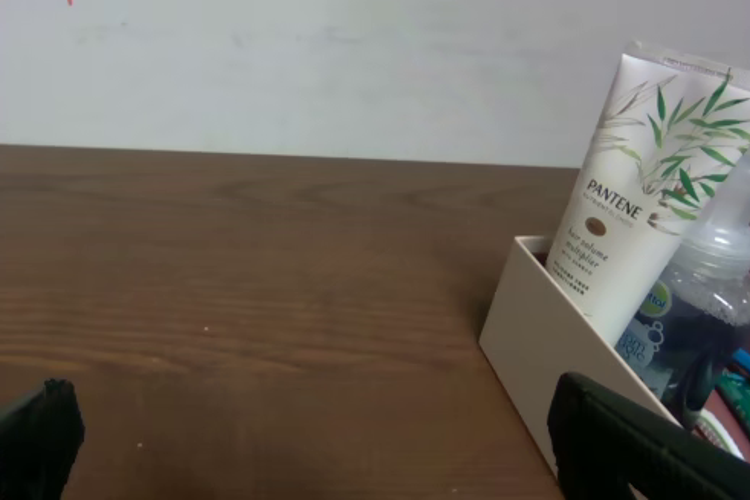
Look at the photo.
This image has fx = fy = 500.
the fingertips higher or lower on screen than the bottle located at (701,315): Lower.
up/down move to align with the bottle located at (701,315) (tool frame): 3.4 inches down.
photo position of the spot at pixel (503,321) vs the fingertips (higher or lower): Higher.
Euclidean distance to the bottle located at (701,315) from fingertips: 10.6 inches.
